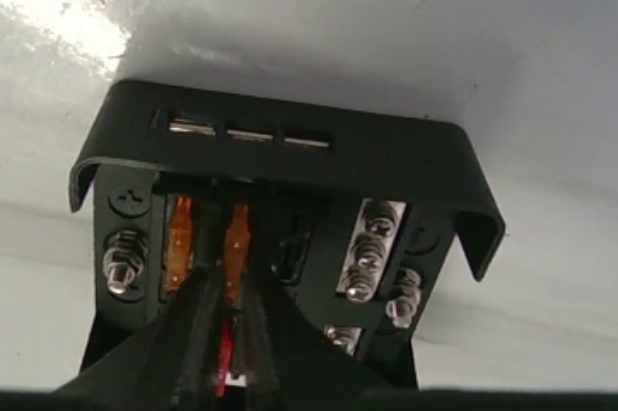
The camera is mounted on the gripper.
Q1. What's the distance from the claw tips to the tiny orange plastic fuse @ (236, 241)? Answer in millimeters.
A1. 12 mm

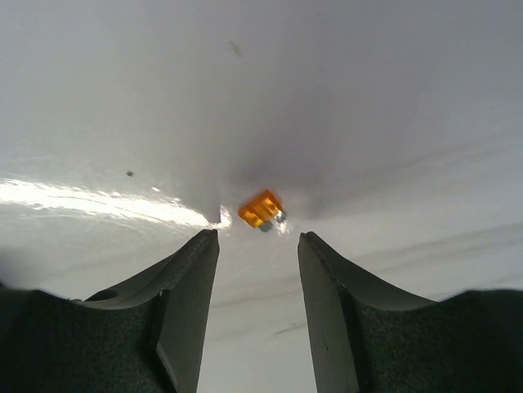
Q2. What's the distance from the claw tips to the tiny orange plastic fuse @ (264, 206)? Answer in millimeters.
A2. 16 mm

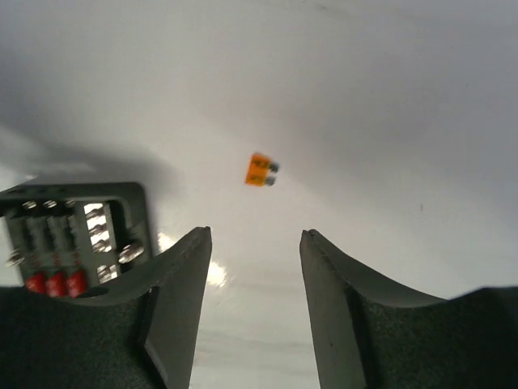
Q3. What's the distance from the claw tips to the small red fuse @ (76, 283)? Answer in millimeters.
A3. 121 mm

